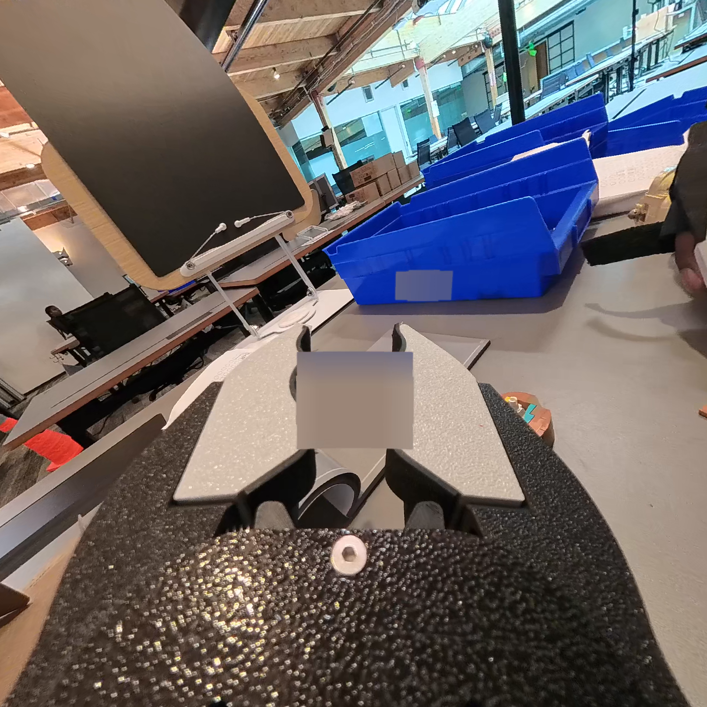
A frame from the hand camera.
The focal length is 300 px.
**Question:** I want to know how far point (402,512) is from the camera. No need to be exact. Tell me briefly.
**Answer:** Point (402,512) lies at roughly 0.18 metres from the camera.

**Question:** Is point (565,166) less than 0.7 metres from the camera?
**Answer:** Yes.

**Question:** what is distance of point (323,206) to the camera
No need to be exact. Tell me briefly.
**Answer:** From the lens, point (323,206) is about 2.92 metres away.

**Question:** At what distance from the camera does point (14,681) appear? No need to be exact. Tell me briefly.
**Answer:** The distance between the lens and point (14,681) is 0.19 metres.

**Question:** camera to point (414,16) distance pls
No need to be exact. Tell me briefly.
**Answer:** Point (414,16) is at a depth of 4.80 metres.

